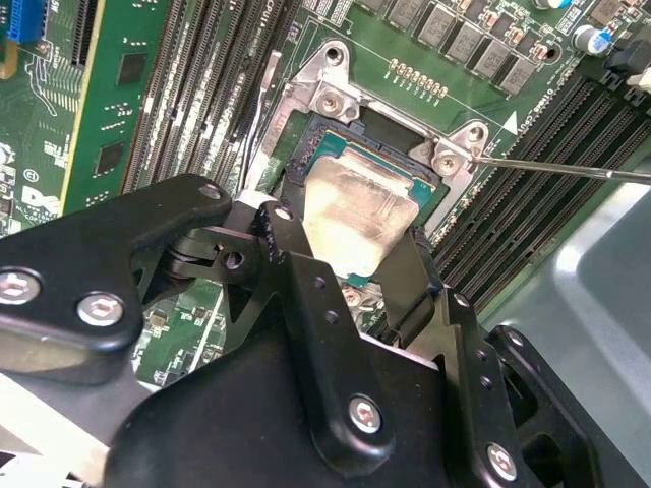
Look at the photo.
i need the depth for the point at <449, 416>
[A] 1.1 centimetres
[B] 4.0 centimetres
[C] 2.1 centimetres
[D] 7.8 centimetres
D
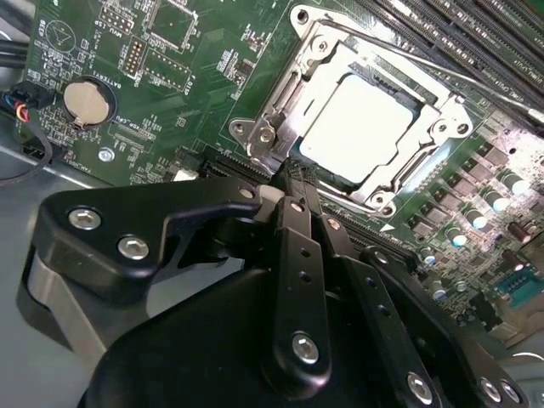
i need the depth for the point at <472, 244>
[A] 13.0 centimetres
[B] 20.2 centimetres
B
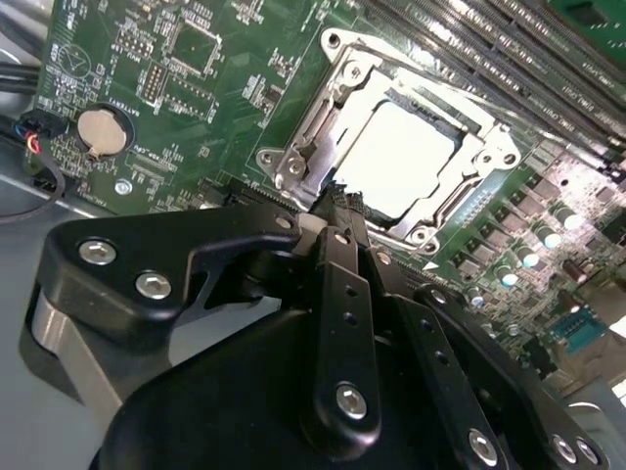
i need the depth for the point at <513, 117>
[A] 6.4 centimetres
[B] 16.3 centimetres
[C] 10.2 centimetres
B
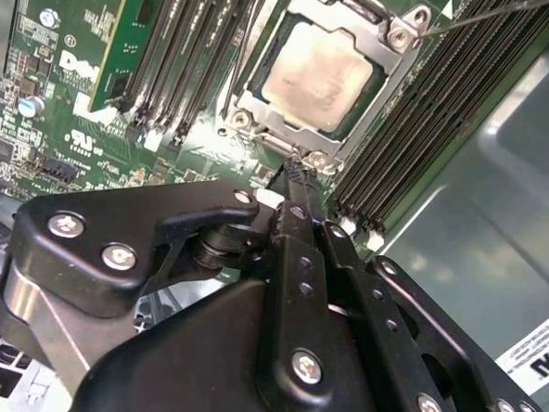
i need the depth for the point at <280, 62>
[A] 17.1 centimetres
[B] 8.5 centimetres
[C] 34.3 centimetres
A
